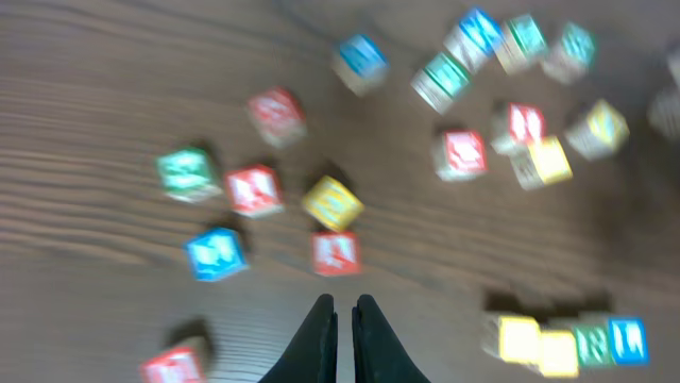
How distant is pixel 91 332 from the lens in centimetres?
25.6

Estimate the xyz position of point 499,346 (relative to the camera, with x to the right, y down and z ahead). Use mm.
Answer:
(120, 117, 261)

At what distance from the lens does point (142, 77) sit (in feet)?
0.98

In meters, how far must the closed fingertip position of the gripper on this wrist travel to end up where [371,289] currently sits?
0.20

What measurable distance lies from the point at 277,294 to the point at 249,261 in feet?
0.12

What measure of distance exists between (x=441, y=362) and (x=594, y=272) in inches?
6.43

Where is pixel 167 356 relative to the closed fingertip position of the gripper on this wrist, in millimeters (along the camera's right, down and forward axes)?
(-118, 78, 137)

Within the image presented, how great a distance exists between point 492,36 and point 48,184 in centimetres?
39.5

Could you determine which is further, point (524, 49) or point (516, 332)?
point (524, 49)

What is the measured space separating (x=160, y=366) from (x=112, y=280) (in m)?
0.08

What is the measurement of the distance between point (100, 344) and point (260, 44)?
0.911 ft

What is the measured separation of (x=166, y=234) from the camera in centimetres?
27.6

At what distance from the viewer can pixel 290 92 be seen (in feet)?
1.02

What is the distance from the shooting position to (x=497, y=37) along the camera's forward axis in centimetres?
30.8

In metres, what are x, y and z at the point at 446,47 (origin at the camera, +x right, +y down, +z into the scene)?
(0.102, -0.141, 0.336)

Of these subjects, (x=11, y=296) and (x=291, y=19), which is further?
(x=291, y=19)

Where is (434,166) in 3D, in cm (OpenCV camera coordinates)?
(8.2, -2.3, 31.1)

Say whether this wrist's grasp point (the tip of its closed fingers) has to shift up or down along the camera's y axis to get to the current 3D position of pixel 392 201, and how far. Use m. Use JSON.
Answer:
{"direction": "up", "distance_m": 0.025}

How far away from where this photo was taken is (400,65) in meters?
0.33

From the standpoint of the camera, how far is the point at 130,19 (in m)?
0.31

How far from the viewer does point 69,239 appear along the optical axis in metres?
0.27

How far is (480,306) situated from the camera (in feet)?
0.96

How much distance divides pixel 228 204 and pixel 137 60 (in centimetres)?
15.4

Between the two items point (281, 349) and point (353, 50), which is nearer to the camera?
point (281, 349)

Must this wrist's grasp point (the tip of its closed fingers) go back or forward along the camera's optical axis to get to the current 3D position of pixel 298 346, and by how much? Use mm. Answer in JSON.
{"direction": "back", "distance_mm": 30}
